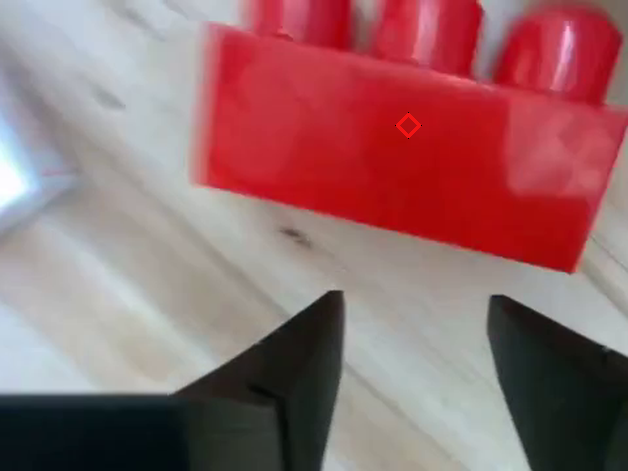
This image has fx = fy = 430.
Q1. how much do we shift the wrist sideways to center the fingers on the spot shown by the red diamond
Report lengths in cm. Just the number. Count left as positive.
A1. +0.4

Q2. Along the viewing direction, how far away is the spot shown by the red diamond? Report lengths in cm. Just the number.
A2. 8.9

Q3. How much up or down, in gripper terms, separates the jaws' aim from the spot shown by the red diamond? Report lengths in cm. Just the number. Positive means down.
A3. -4.7

